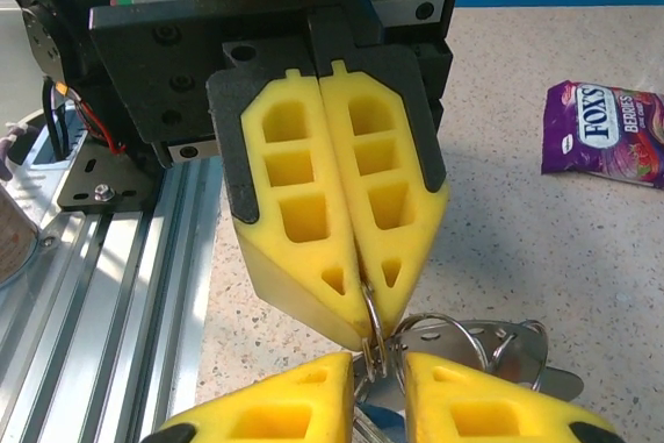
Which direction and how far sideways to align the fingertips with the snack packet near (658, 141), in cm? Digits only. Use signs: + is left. -24.2
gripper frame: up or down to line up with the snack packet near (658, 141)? down
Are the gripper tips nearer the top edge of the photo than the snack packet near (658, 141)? no
